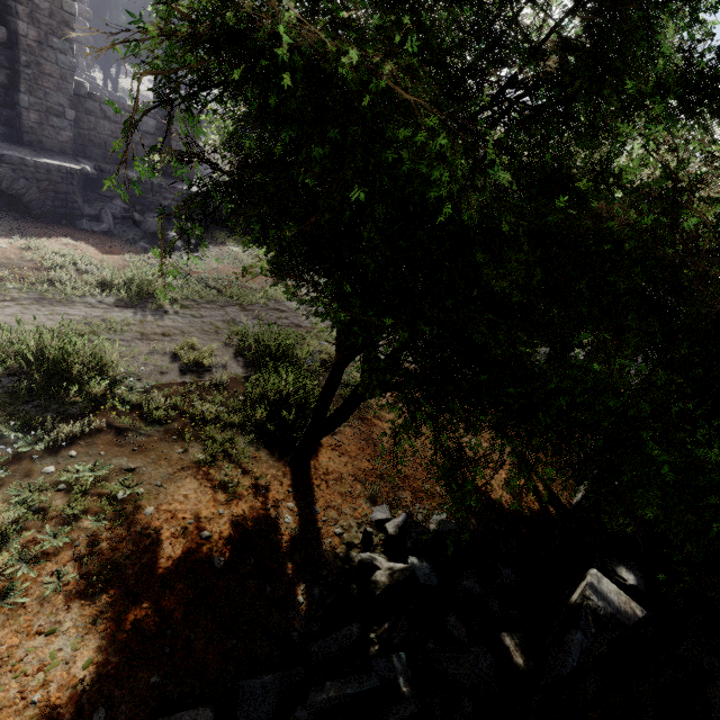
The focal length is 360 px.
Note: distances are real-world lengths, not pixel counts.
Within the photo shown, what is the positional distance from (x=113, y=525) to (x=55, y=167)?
11.0m

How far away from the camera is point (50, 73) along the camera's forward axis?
33.7 feet

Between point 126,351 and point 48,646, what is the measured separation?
4.95m

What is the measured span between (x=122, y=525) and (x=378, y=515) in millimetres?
3562

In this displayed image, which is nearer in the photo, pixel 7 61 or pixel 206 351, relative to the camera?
pixel 206 351

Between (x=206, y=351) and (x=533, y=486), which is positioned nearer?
(x=206, y=351)

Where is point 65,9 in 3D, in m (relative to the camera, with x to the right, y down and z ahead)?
(-8.06, -9.60, 9.86)

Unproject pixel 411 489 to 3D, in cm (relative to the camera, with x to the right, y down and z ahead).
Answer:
(98, 248, 686)

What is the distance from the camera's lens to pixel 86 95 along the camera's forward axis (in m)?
11.4

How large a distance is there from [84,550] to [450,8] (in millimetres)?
6254

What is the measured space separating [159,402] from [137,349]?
4.79 ft

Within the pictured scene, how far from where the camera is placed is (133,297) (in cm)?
866

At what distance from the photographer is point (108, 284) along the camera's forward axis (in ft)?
29.3

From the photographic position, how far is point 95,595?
361 cm

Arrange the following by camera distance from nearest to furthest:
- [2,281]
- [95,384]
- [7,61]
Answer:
[95,384], [2,281], [7,61]

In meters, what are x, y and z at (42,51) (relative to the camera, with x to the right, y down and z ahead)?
(-8.77, -8.52, 9.93)

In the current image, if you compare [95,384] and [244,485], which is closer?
[244,485]

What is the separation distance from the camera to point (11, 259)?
8.16 meters

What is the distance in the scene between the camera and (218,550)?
4477mm

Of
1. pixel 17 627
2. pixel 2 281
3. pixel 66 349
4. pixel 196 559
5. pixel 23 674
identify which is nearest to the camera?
pixel 23 674

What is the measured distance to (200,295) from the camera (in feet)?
33.9

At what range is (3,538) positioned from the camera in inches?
145

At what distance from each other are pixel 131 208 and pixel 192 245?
2257mm
